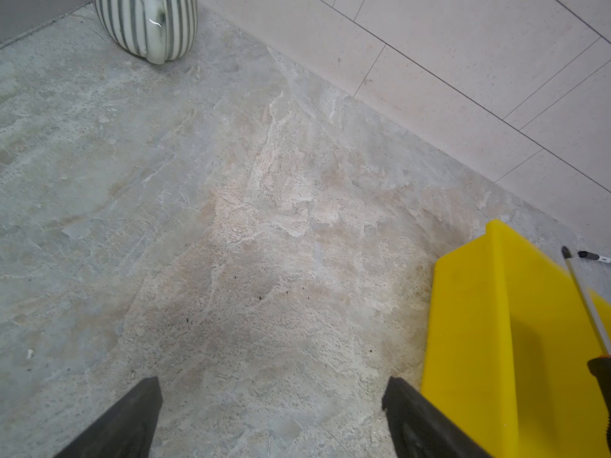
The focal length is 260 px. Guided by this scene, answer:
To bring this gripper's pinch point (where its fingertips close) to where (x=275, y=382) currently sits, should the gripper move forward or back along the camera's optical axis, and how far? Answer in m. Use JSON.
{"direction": "forward", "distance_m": 0.088}

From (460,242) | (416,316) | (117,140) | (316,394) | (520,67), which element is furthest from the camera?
(520,67)

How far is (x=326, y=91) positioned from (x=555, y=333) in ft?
1.387

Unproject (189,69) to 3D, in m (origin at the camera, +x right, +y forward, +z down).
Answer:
(-0.139, 0.296, -0.177)

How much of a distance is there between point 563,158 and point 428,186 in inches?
11.17

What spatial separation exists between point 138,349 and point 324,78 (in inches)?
17.67

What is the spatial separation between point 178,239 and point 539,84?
1.768 ft

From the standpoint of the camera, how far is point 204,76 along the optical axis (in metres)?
0.302

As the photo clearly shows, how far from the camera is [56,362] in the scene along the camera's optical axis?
0.129m

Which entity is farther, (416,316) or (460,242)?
(460,242)

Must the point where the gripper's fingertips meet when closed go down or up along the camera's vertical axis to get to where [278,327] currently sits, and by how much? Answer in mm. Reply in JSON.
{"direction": "down", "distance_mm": 20}

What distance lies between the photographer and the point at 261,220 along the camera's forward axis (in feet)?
0.787

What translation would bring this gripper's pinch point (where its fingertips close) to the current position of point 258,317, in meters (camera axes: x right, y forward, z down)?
(-0.026, 0.104, 0.011)

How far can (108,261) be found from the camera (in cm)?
16.5

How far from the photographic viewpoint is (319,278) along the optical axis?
0.787 ft

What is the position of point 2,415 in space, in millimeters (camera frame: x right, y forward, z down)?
(-154, 111, 88)

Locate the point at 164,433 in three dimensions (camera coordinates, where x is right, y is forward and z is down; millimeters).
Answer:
(-83, 138, 111)

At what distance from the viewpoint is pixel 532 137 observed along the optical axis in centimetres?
48.2

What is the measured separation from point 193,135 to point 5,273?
0.176 meters

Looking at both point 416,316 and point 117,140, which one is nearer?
point 117,140

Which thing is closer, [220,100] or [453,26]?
[220,100]

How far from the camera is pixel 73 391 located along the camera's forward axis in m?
0.127

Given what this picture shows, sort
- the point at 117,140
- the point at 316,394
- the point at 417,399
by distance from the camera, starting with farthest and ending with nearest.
the point at 117,140 > the point at 316,394 > the point at 417,399

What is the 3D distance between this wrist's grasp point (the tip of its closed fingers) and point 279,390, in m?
0.102

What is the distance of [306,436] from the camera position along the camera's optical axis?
0.173 meters

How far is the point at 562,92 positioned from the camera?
42.9 centimetres

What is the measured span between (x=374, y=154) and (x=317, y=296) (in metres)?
0.237
